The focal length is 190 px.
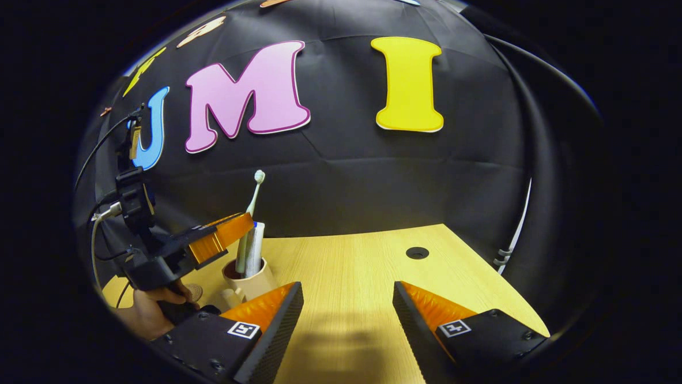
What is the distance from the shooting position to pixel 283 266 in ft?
1.268

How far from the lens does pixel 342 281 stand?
32.0 centimetres

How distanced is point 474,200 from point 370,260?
0.372 meters

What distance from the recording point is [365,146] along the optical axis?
42.2 centimetres

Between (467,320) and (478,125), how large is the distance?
20.53 inches

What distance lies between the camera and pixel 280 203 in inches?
19.12

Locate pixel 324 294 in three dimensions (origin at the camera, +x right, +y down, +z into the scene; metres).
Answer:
(-0.032, 0.208, 0.285)

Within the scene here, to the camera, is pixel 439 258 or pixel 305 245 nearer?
pixel 439 258

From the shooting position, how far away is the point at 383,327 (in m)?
0.192

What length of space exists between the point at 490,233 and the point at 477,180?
0.243 m

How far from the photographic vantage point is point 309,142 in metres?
0.417

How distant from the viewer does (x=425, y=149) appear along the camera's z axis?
0.415m

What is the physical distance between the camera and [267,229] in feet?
1.721

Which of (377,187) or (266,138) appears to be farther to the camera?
(377,187)

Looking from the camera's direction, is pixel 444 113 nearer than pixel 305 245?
Yes

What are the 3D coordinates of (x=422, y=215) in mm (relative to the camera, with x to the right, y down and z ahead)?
(235, 76, 494)

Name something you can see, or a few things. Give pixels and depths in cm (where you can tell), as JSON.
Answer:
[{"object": "cream cup", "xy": [252, 285], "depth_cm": 21.3}, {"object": "wooden table", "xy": [351, 260], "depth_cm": 38.8}, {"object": "small round brownish disc", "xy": [194, 290]}, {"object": "toothbrush", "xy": [253, 200]}, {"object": "white toothpaste tube", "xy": [256, 246], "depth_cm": 26.2}]

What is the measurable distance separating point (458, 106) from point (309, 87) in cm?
37.1
